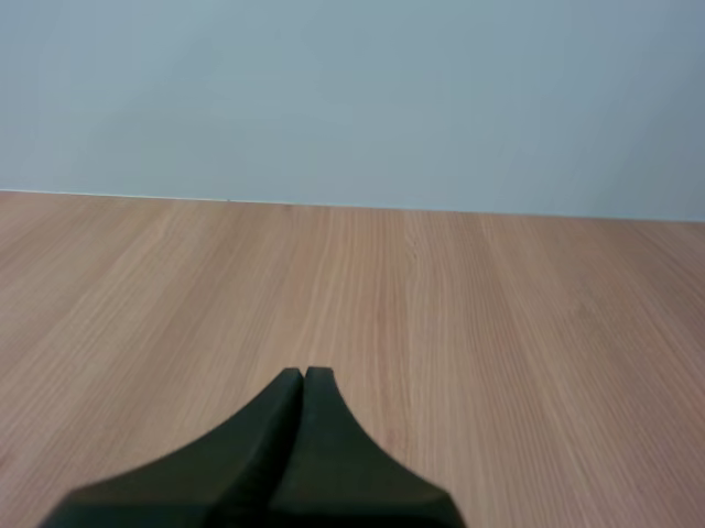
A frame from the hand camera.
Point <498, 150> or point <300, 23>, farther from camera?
The more distant is point <498, 150>.

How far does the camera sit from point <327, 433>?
Estimated at 7.8 centimetres.

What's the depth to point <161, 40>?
Estimated at 39.8 centimetres.

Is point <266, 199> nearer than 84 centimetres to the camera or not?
yes

